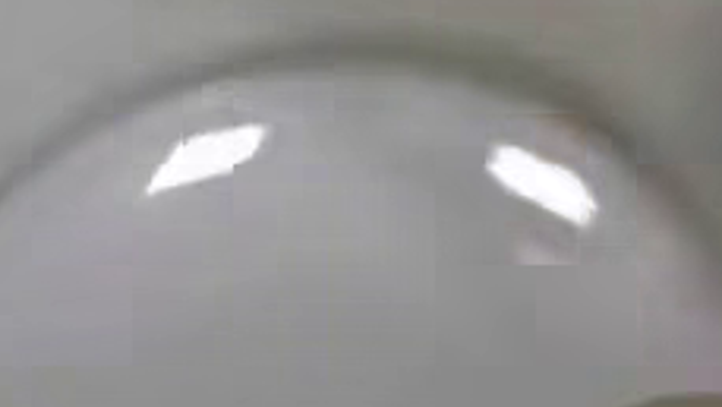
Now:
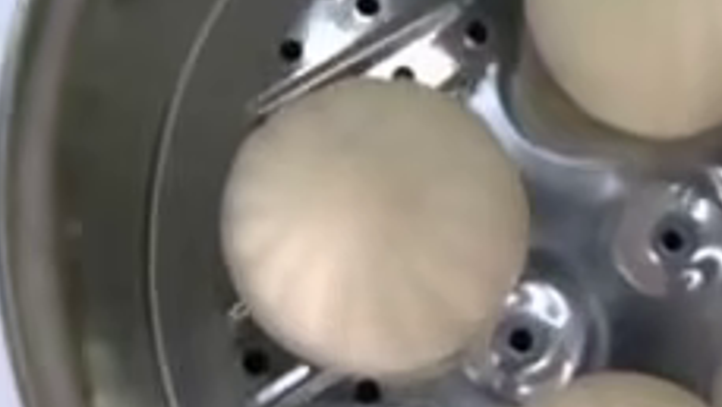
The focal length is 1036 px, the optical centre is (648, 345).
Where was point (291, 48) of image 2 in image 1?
out of view
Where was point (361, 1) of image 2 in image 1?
out of view
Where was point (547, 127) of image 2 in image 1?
out of view
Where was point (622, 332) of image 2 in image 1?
out of view
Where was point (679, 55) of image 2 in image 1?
out of view
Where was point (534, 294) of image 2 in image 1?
out of view
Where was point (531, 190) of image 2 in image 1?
out of view
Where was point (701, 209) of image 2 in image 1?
out of view
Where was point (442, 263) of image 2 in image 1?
out of view
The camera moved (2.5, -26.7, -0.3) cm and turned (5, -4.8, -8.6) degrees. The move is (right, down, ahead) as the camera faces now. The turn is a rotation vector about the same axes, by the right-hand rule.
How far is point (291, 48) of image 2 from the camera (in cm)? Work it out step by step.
Same point in image 1: out of view, so can't triangulate
Depth by eye ≈ 29.3 cm
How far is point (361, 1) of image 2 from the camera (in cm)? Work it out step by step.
Same point in image 1: out of view, so can't triangulate
Depth by eye ≈ 29.5 cm
